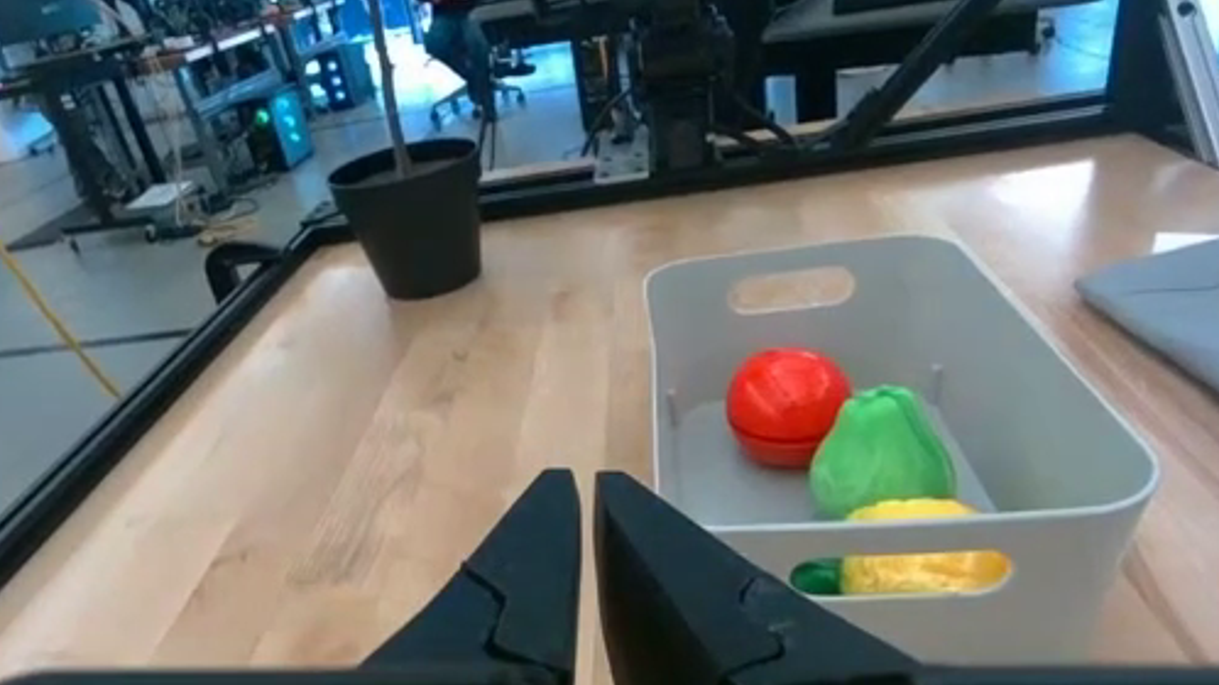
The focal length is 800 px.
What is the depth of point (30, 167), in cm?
517.2
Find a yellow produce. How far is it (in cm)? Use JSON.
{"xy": [960, 571], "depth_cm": 23.4}
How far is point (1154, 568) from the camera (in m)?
0.268
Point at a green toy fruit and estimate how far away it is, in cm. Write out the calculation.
Location: (884, 461)
Edges: (866, 392), (886, 500)
Size in pixels = √((886 - 866)² + (500 - 392)²) = 110 px
True size ≈ 4.0 cm
Depth = focal length × true size / size in pixels = 800 × 4.0 / 110 = 29.1 cm
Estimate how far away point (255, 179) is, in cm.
450.4
